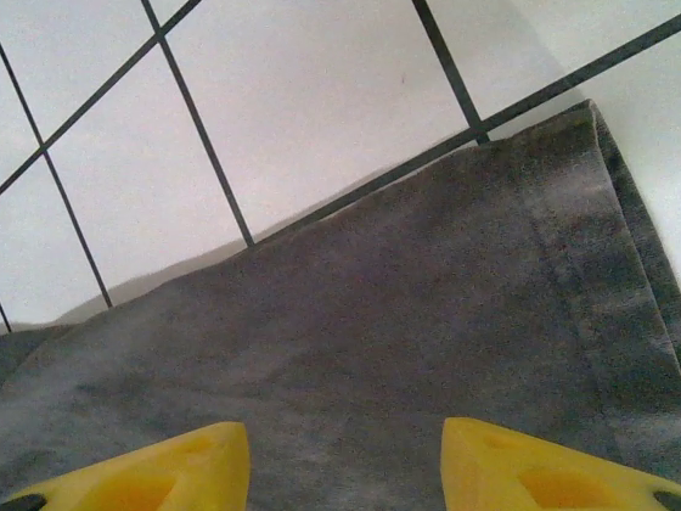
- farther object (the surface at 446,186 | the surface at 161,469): The surface at 446,186
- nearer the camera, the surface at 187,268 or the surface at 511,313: The surface at 511,313
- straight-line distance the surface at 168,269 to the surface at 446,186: 13.5 cm
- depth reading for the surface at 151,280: 22.9 cm
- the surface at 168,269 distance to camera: 22.3 cm
